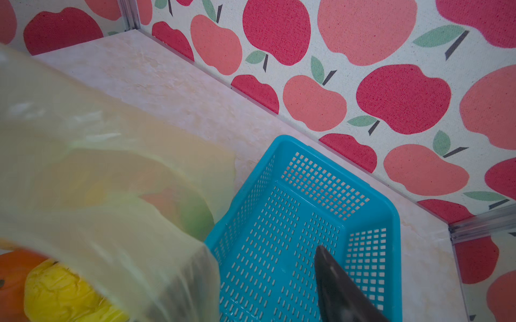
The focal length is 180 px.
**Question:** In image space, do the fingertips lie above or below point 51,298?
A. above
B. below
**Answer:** A.

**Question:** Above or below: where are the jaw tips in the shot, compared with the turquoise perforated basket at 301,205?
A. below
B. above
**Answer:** A.

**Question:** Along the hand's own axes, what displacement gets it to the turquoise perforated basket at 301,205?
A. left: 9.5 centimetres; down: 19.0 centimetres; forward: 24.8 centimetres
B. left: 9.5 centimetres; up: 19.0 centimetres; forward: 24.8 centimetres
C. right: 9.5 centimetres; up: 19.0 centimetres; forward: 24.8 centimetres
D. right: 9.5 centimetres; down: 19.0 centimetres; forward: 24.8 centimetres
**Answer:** D.

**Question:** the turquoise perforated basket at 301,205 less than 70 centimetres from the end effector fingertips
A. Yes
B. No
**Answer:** A.

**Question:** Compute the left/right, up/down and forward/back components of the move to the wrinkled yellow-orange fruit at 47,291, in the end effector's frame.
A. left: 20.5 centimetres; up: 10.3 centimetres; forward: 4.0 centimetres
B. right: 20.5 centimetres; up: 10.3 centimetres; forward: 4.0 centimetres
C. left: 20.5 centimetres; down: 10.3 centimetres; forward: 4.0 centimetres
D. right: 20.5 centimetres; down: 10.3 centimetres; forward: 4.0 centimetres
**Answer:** C.

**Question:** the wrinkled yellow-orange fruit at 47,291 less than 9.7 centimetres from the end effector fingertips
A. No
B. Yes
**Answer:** A.

